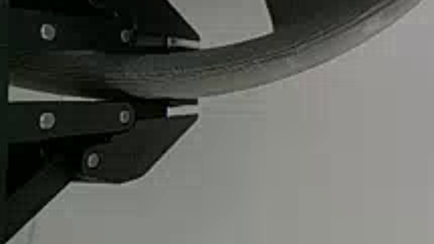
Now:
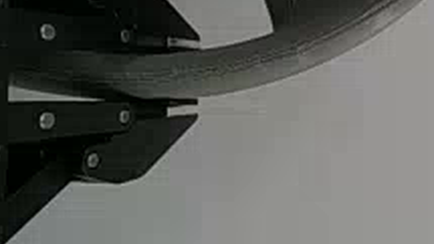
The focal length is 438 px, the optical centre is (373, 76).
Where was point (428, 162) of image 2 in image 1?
out of view
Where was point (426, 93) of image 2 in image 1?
out of view
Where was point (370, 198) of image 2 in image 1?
out of view
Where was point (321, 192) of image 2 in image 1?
[418, 220]
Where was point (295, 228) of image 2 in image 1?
out of view
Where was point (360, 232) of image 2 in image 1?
out of view
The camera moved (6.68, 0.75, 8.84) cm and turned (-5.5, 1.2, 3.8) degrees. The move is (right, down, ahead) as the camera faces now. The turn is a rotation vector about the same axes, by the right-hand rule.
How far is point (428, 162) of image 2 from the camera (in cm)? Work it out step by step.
Match in image 1: out of view, so can't triangulate
Depth: about 28.2 cm
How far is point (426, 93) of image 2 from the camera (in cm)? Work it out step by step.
Match in image 1: out of view, so can't triangulate
Depth: about 28.3 cm
